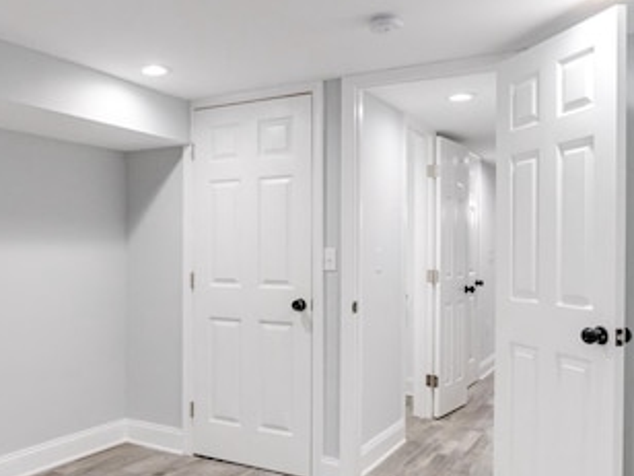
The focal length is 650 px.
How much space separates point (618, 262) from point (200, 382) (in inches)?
97.0

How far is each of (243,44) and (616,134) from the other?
154 cm

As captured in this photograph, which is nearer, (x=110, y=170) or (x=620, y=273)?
(x=620, y=273)

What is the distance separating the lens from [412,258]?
17.3 feet

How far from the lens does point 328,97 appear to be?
368 cm

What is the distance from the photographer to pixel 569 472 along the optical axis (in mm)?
2671

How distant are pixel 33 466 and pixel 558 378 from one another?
274 cm

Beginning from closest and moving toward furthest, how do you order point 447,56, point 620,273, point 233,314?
point 620,273, point 447,56, point 233,314

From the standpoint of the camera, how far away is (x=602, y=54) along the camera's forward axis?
2550mm

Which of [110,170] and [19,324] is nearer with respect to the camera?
[19,324]

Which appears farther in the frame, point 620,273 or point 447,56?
point 447,56

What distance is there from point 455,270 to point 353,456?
238cm

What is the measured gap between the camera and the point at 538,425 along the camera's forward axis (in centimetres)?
285

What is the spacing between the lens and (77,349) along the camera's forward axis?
12.5 ft

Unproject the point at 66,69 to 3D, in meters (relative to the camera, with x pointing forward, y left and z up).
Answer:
(3.08, 1.23, 0.83)

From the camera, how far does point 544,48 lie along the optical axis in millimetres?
2844

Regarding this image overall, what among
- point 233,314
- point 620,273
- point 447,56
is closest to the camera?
point 620,273

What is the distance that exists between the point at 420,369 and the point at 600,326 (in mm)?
2877

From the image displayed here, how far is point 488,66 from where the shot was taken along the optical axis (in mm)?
3291

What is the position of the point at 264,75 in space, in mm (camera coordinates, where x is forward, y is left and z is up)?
(3538, 300, 866)

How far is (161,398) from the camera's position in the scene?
4085mm

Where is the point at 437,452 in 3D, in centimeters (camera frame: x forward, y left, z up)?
(430, -74, -138)

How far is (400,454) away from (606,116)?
252 cm
